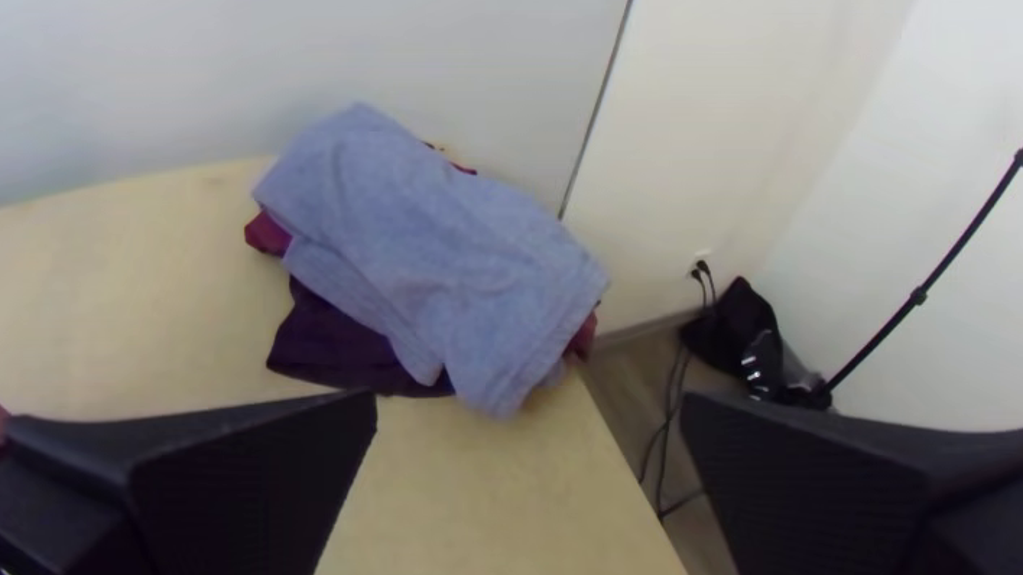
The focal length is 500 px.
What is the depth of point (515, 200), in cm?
38.4
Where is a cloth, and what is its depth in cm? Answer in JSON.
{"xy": [432, 250], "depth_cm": 35.3}
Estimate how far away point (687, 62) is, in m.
0.808
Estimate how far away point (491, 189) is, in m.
0.387
